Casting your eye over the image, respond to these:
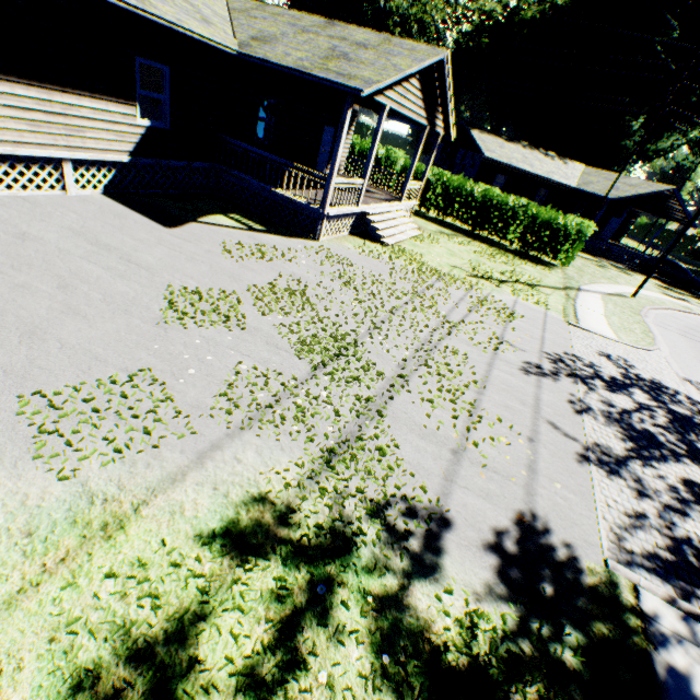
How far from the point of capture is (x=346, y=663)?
298cm

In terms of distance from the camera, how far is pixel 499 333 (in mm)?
10047

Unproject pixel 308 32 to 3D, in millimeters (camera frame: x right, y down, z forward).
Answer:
(-1465, -11348, 12500)

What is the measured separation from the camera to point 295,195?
1200cm

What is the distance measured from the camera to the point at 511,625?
361 centimetres

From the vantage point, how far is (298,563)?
3.48 m

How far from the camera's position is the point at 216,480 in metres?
4.00

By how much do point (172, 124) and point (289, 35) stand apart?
5.17 meters

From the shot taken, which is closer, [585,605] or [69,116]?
[585,605]

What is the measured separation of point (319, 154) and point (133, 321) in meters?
16.0

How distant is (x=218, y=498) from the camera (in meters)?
3.84

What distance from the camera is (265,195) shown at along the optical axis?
1258 cm

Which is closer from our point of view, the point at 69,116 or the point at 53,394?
the point at 53,394

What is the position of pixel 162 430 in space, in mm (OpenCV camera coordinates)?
(-2326, 997, 4340)

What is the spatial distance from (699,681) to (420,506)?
3.13m

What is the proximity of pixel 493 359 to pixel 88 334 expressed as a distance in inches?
322

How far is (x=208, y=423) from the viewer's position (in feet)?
15.1

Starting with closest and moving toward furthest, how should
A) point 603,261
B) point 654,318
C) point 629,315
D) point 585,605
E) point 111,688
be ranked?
point 111,688, point 585,605, point 629,315, point 654,318, point 603,261

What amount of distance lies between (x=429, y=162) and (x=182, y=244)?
1486 cm

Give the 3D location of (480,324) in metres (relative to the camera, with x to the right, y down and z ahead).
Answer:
(3.81, -0.75, 10.20)

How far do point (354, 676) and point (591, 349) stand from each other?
37.3 ft

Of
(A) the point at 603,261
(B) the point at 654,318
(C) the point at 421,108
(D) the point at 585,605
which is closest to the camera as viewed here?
(D) the point at 585,605

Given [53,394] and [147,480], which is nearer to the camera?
[147,480]
